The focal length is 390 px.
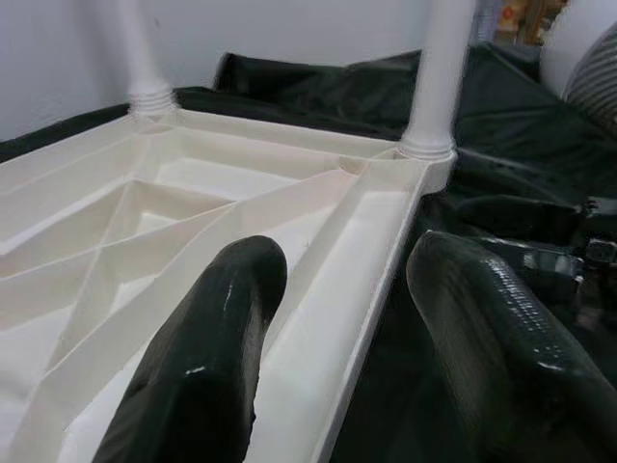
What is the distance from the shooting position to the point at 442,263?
80 mm

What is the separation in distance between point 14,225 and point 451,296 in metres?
0.35

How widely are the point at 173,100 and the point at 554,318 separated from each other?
17.25 inches

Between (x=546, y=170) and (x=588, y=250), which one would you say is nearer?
(x=588, y=250)

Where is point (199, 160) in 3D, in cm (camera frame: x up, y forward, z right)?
(7.9, 43.3, -12.5)

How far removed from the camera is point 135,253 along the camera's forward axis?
0.27 meters

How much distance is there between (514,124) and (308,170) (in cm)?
34.3

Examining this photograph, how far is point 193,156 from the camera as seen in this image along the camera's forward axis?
435mm

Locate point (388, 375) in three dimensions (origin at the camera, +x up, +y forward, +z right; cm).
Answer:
(-7.8, 21.4, 4.1)

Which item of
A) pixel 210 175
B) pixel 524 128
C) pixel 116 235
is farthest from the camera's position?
pixel 524 128

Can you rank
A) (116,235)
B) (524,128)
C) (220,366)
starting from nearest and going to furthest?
1. (220,366)
2. (116,235)
3. (524,128)

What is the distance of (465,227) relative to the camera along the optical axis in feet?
1.01

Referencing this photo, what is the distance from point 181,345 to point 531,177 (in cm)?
48.7

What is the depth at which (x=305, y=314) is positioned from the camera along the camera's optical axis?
0.783ft

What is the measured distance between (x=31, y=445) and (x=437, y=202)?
0.33 m

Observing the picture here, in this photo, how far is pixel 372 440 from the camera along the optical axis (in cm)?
18.5

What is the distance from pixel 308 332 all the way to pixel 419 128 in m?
0.22

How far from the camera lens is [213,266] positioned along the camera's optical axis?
7.8cm

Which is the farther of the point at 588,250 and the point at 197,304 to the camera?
the point at 588,250

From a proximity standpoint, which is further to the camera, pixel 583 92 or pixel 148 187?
pixel 583 92

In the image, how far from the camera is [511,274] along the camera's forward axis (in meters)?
0.07

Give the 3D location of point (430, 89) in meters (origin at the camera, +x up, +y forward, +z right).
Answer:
(0.122, 0.336, 0.101)

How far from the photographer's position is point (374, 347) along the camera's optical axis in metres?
0.23
